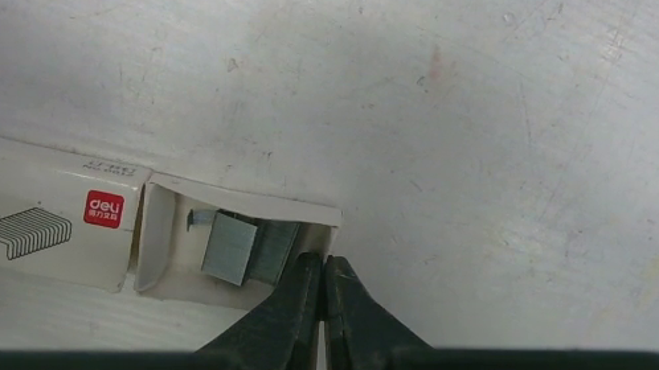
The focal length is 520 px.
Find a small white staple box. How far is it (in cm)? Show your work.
Pixel: (24, 208)
Endpoints: (10, 269), (35, 146)
Span in pixels = √((35 − 10)² + (269 − 146)²) = 126 px
Real span ≈ 3.1 cm
Depth = focal length × real span / span in pixels = 520 × 3.1 / 126 = 12.8 cm
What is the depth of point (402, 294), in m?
0.158
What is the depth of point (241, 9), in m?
0.129
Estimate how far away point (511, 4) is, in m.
0.132
